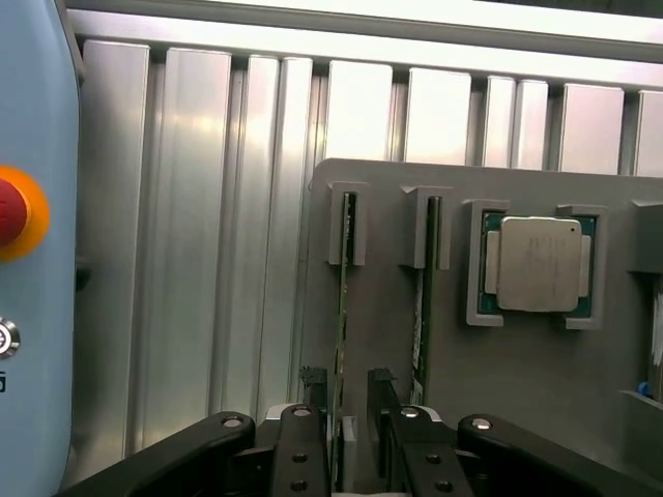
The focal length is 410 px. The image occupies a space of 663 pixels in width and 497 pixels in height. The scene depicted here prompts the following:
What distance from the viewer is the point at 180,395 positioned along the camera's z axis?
20.2 cm

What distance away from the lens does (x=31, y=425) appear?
164 millimetres

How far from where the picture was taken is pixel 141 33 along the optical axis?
196 mm

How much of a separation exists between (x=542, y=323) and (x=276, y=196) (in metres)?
0.145

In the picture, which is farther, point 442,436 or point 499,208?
point 499,208

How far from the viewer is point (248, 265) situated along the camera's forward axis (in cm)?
20.3

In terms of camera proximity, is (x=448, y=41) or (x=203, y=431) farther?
(x=448, y=41)

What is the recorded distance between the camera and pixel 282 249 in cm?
20.3

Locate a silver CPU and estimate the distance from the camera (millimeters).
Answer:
(539, 264), 184 millimeters

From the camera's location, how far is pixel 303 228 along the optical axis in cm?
20.3

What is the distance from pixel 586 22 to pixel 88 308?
0.946 ft

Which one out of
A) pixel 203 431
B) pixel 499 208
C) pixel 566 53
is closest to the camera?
pixel 203 431

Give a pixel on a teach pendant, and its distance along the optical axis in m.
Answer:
(31, 260), 0.160 m

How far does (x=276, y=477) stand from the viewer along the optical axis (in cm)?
7.8

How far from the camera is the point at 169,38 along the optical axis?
19.7 cm

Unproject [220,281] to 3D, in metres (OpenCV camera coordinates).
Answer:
(-0.055, 0.014, 0.203)

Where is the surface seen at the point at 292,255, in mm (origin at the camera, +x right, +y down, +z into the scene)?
(-19, 1, 203)

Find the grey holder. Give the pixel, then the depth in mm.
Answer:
[518, 415], 200 mm

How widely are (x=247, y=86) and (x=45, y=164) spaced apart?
9.5 centimetres

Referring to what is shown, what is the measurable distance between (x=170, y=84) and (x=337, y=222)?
109 mm
